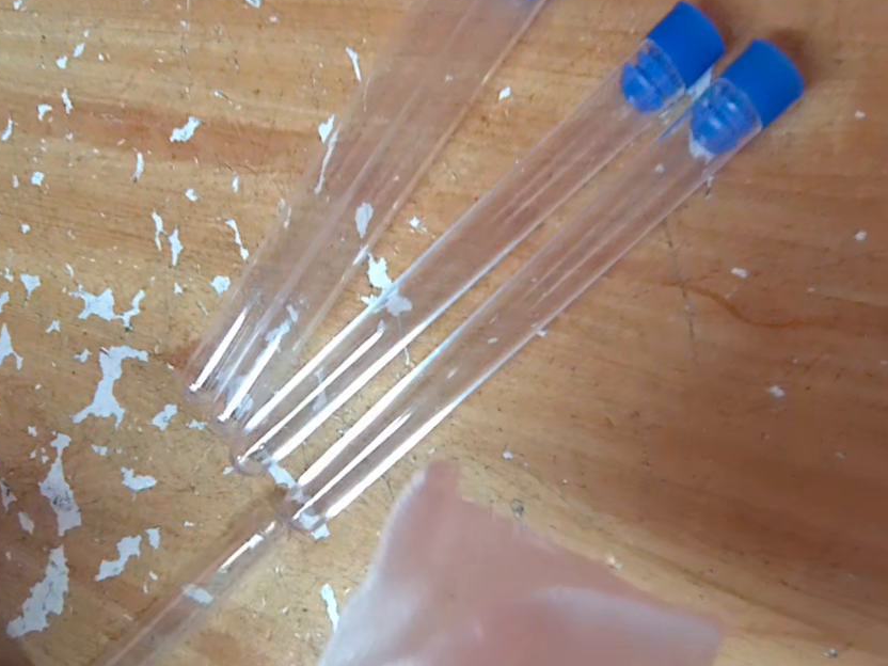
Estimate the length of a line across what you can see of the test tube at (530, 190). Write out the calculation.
Real span ~ 16.3 cm
Endpoints: (239, 448), (715, 27)
Apparent span = sqrt((715 - 239)**2 + (448 - 27)**2) = 635 px
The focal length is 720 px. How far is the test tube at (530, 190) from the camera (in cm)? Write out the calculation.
Distance = focal length * real span / apparent span = 720 * 16.3 / 635 = 18.5 cm
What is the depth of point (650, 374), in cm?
17.8
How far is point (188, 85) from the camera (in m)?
0.235
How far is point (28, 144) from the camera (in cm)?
26.1
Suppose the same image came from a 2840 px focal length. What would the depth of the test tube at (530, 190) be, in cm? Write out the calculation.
Distance = focal length * real span / apparent span = 2840 * 16.3 / 635 = 72.9 cm
